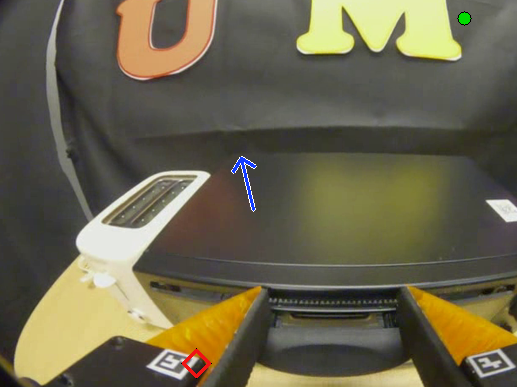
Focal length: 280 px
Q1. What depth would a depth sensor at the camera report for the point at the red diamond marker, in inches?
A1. About 2.9 in.

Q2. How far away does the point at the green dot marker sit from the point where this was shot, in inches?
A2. About 13.5 in.

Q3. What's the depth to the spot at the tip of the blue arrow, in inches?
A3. About 13.8 in.

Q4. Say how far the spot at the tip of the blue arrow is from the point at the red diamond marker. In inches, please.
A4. About 11.8 in.

